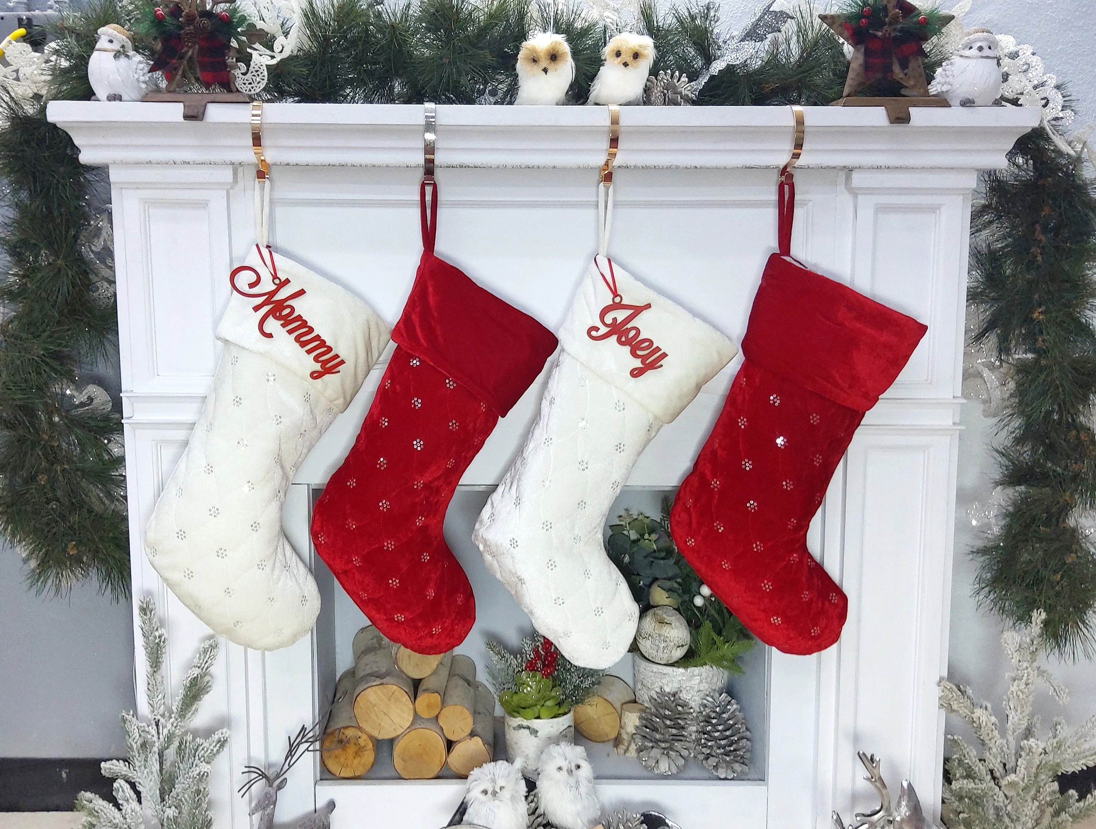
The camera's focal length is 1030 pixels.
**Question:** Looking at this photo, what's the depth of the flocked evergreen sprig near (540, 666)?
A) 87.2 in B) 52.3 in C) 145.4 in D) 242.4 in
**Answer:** B

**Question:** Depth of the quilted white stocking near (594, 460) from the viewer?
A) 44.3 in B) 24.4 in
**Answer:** A

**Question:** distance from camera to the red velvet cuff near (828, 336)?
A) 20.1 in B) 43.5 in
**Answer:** B

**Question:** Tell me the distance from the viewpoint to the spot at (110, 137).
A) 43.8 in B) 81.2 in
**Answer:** A

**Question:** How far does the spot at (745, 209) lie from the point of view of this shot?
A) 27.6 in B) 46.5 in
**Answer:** B

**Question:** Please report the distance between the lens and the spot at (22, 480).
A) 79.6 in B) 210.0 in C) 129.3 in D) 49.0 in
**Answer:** D

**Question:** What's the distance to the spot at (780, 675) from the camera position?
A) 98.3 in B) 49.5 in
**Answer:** B

